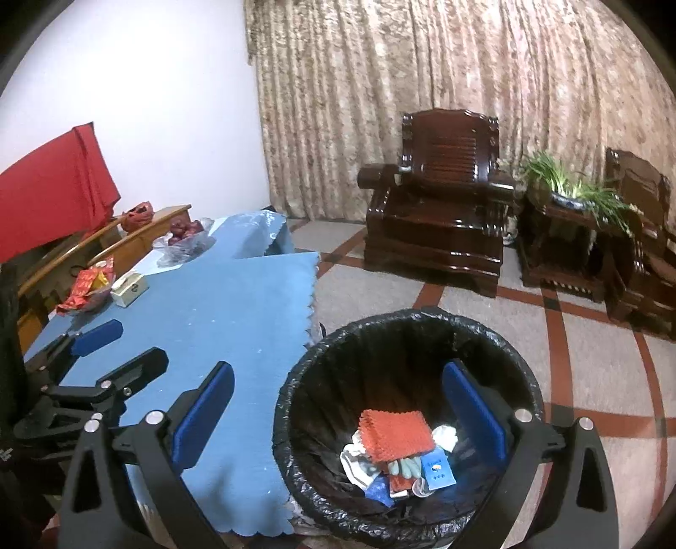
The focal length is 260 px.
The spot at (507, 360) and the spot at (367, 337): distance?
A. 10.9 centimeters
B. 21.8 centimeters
B
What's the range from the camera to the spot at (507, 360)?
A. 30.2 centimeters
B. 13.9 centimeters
A
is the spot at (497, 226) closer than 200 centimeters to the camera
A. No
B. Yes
B
